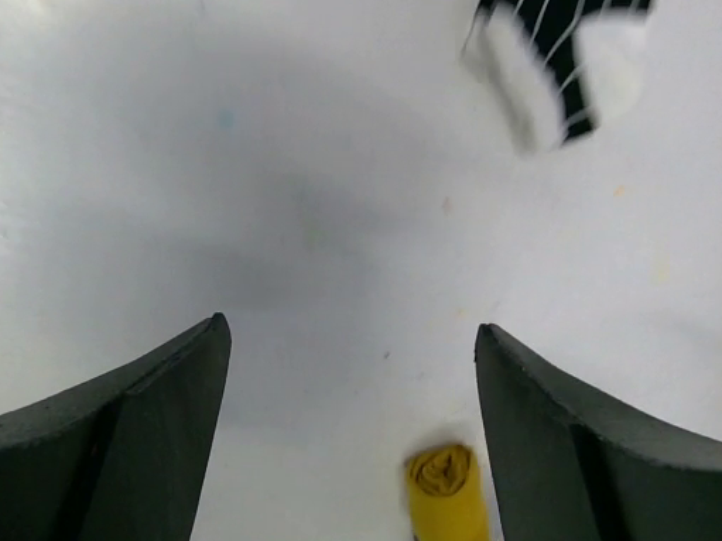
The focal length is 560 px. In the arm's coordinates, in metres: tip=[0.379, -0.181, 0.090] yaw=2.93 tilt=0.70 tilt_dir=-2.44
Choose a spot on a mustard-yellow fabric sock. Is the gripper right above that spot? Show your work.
Mustard-yellow fabric sock: at (450, 519)
Spot straight below the gripper: (264, 247)
Error right in the image ≈ 0.075 m
Error up in the image ≈ -0.141 m
Image right, in the arm's axes = (cos(yaw), sin(yaw)) = (cos(2.93), sin(2.93)) = (-0.978, 0.210)
Image up, in the arm's axes = (-sin(yaw), cos(yaw)) = (-0.210, -0.978)
Move = error right × image right + error up × image up = 0.075 × (-0.978, 0.210) + (-0.141) × (-0.210, -0.978) = (-0.044, 0.154) m
Target = tip + move = (0.379, -0.181) + (-0.044, 0.154) = (0.335, -0.027) m
Distance to move = √((-0.044)² + 0.154²) = 0.160 m
Lined up (within 0.02 m)? 0.160 ≥ 0.02, so no
